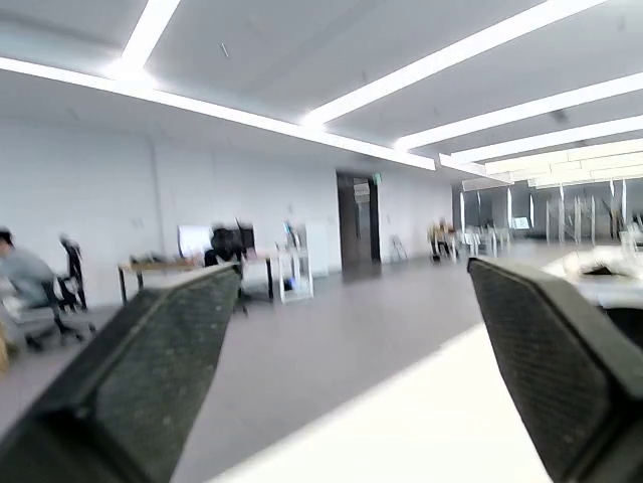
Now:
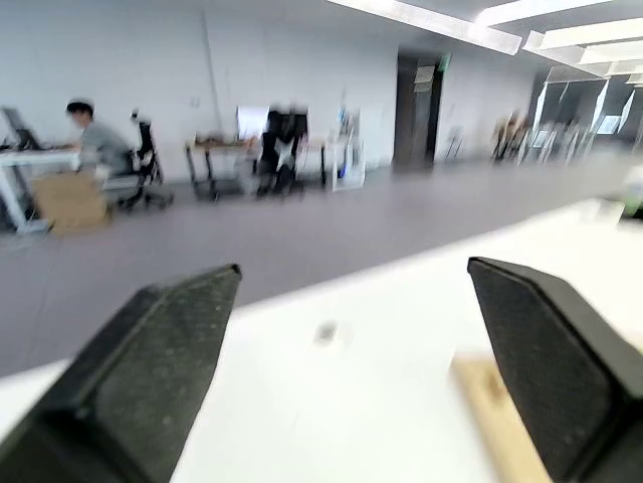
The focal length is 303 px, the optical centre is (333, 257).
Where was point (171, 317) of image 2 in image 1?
on the gripper
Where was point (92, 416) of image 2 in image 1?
on the gripper
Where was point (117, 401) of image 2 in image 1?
on the gripper
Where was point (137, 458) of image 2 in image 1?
on the gripper
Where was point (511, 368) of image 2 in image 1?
on the gripper
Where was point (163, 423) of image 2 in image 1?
on the gripper
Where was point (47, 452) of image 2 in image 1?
on the gripper
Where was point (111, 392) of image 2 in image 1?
on the gripper
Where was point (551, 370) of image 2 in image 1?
on the gripper
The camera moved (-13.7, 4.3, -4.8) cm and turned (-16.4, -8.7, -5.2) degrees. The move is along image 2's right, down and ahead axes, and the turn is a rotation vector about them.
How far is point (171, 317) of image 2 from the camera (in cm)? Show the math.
In image 1: it moves with the camera, so can't triangulate
Estimated depth ≈ 6.5 cm
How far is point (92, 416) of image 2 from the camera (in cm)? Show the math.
In image 1: it moves with the camera, so can't triangulate
Estimated depth ≈ 4.6 cm
